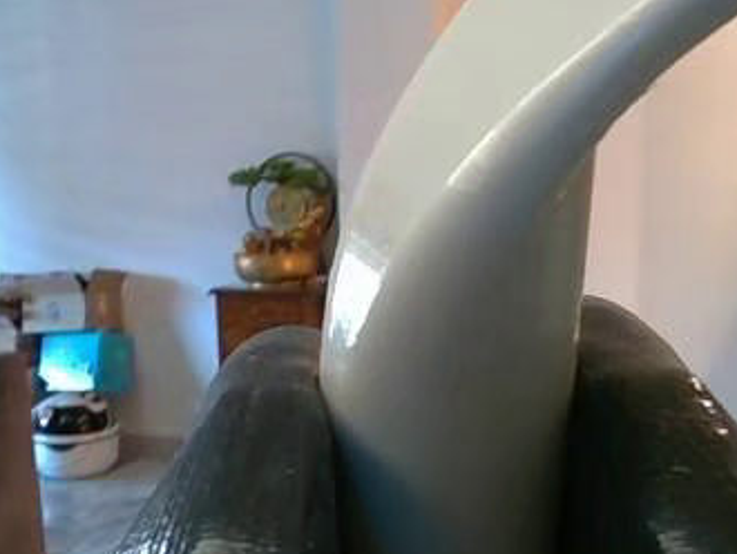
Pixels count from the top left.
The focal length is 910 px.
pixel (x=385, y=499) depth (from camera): 73 millimetres.
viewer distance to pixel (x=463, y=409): 69 millimetres.
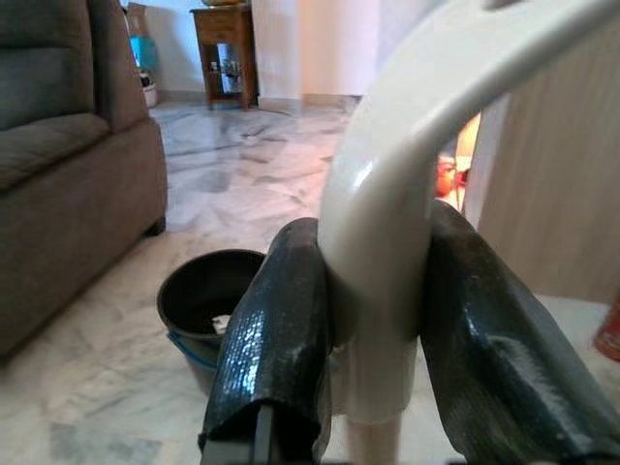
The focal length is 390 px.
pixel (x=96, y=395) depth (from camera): 990 millimetres.
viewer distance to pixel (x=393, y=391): 97 millimetres.
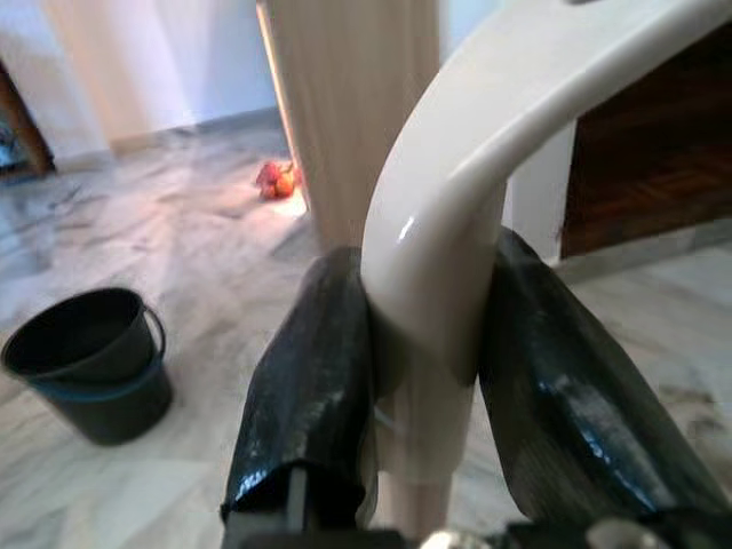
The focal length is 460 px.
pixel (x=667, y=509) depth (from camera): 79 millimetres.
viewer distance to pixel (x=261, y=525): 88 millimetres.
